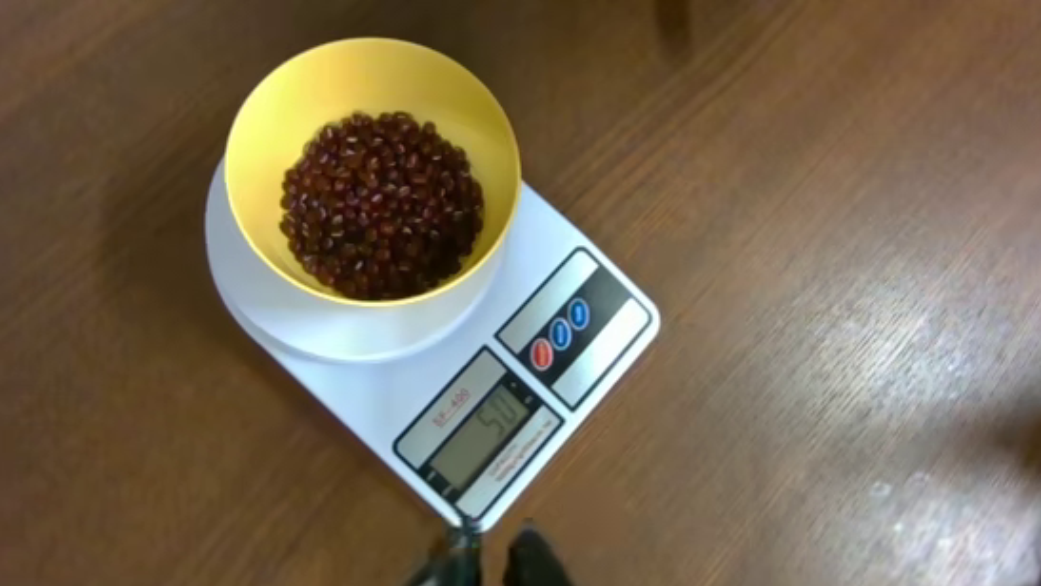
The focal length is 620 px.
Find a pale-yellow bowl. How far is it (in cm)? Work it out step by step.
Location: (360, 75)
Edge pixels: (225, 172), (518, 172)
Span in pixels = 518 - 225 = 293 px
Real span ≈ 12.0 cm
Depth = focal length * real span / span in pixels = 620 * 12.0 / 293 = 25.4 cm
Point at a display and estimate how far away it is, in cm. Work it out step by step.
Location: (499, 415)
Edge pixels: (445, 476), (515, 398)
Span in pixels = sqrt((515 - 445)^2 + (476 - 398)^2) = 105 px
Real span ≈ 5.1 cm
Depth = focal length * real span / span in pixels = 620 * 5.1 / 105 = 30.1 cm
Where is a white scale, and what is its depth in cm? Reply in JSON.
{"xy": [467, 381], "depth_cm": 30.3}
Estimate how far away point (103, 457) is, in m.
0.299
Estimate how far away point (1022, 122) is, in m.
0.401
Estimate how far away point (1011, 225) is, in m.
0.384
